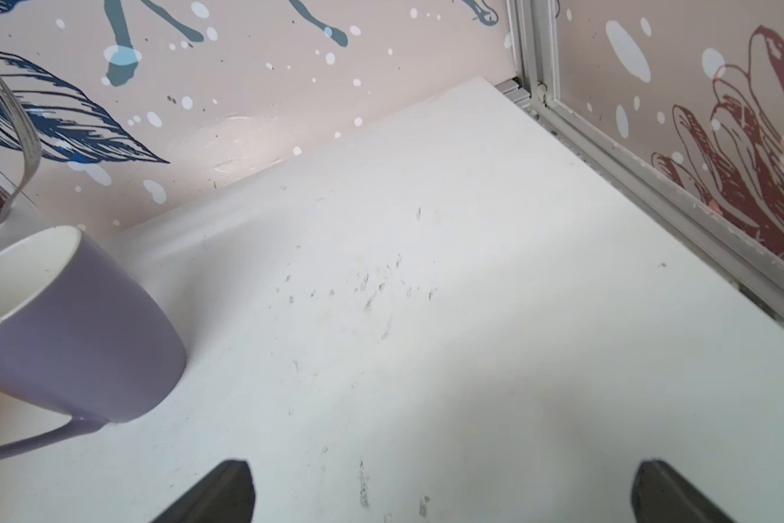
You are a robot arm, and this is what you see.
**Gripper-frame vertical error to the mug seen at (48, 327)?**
Down: 1.4 inches.

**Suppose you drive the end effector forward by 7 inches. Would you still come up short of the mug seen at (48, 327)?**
No.

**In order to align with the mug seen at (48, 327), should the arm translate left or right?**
Left.

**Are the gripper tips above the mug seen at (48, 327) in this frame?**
No.

